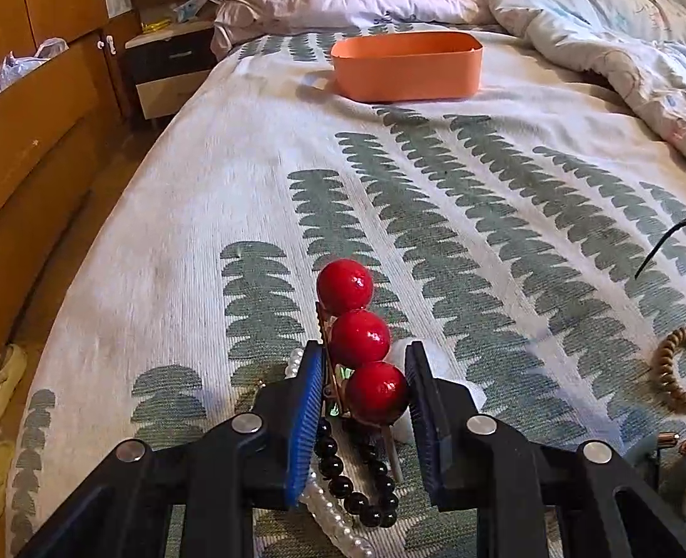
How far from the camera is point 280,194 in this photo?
316 millimetres

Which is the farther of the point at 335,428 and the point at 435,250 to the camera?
the point at 435,250

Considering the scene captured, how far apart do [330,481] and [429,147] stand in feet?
1.103

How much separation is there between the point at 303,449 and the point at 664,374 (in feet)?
0.731

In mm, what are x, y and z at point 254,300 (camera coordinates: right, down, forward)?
(-55, 14, 238)

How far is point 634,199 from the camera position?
0.265 m

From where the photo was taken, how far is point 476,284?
0.796ft

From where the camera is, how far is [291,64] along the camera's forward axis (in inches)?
22.76

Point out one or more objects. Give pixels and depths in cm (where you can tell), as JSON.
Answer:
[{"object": "bed", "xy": [244, 173], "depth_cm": 33.8}, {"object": "black bead bracelet", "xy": [357, 480]}]

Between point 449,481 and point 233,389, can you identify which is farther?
point 233,389

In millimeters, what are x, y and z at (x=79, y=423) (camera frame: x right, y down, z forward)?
(-159, 90, 182)

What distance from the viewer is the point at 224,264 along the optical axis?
0.846ft

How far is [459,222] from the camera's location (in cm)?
28.1

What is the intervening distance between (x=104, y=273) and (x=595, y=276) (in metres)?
0.369

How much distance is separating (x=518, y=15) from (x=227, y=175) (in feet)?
2.662

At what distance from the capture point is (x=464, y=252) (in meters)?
0.261

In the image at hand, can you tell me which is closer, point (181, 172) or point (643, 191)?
point (643, 191)

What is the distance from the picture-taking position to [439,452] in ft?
0.236
